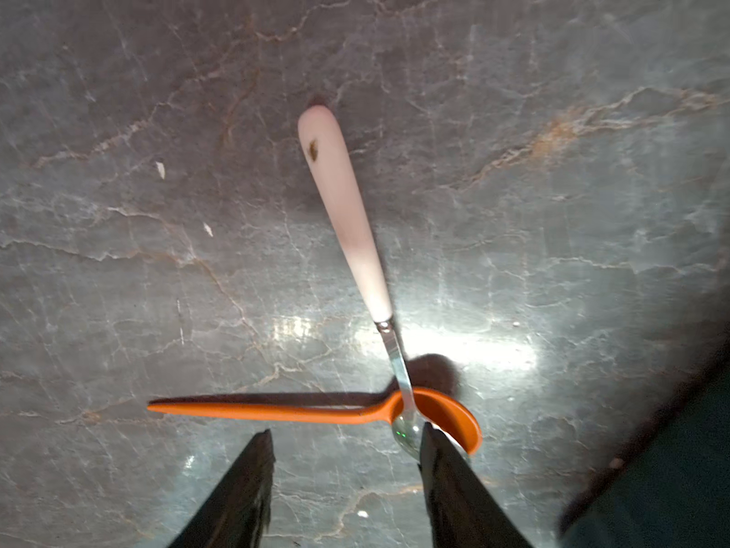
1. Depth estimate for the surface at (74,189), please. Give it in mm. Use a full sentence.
The camera is separated from the surface at (74,189) by 129 mm.
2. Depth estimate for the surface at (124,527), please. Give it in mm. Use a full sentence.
The camera is separated from the surface at (124,527) by 211 mm.
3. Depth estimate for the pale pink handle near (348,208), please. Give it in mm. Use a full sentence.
The camera is separated from the pale pink handle near (348,208) by 118 mm.
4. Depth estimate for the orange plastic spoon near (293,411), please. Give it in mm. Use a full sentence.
The camera is separated from the orange plastic spoon near (293,411) by 163 mm.
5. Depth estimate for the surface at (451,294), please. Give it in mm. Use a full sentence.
The camera is separated from the surface at (451,294) by 139 mm.
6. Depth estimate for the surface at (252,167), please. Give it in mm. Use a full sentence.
The camera is separated from the surface at (252,167) by 123 mm.
